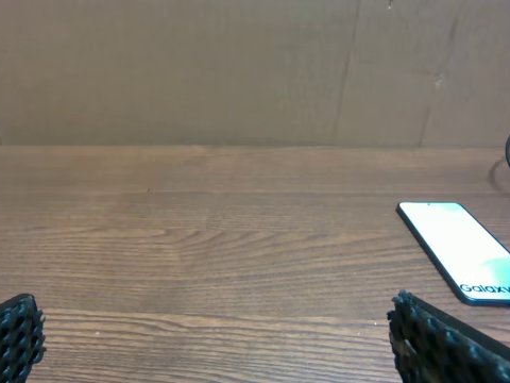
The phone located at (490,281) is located 33.3 cm from the end effector's fingertips.
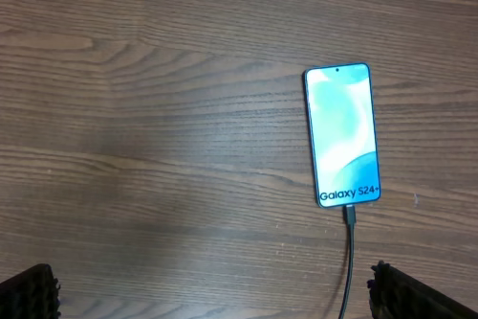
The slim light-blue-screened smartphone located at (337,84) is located 31.8 cm from the end effector's fingertips.
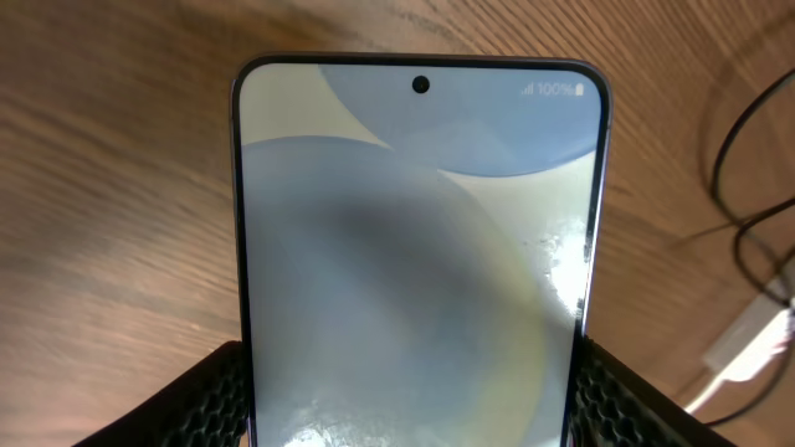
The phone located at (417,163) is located 4.8 cm from the end effector's fingertips.
